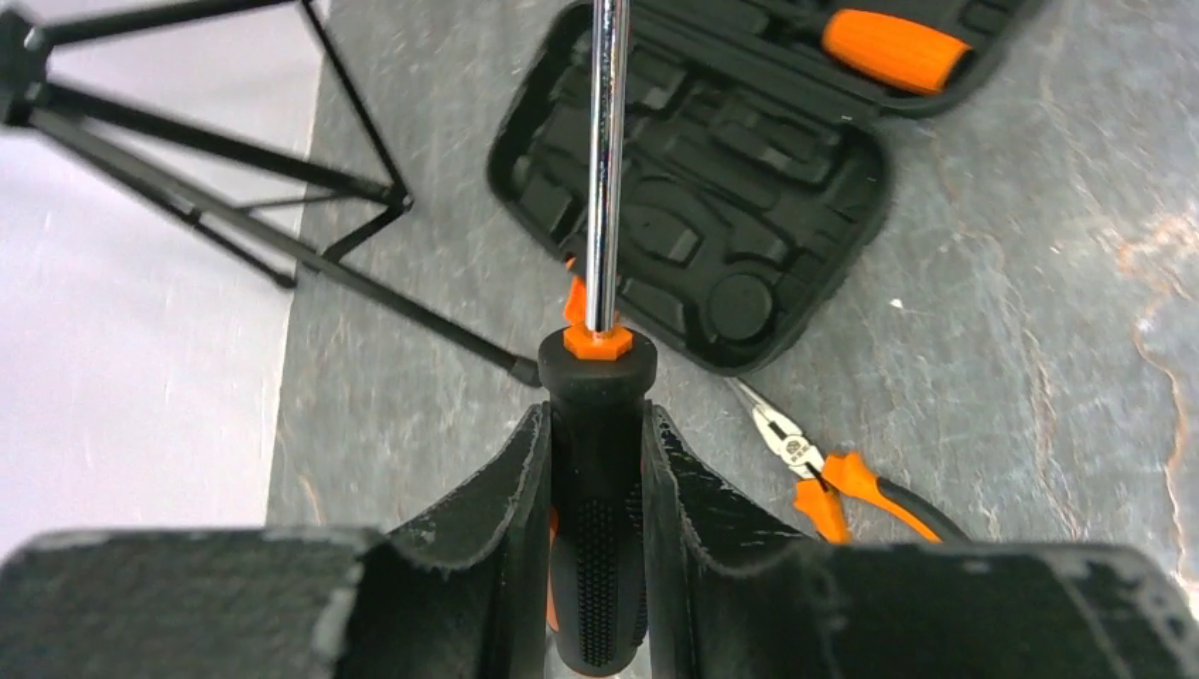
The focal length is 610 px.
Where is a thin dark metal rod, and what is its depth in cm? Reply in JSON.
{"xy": [60, 31], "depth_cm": 31.7}
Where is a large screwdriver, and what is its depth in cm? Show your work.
Position in the image: (597, 357)
Edges: (547, 338), (644, 338)
Apparent size = 644 - 547 = 97 px
Real size ≈ 2.0 cm
Depth = focal length * real size / apparent size = 610 * 2.0 / 97 = 12.6 cm
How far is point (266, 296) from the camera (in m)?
0.615
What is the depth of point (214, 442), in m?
0.588
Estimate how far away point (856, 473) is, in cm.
28.7
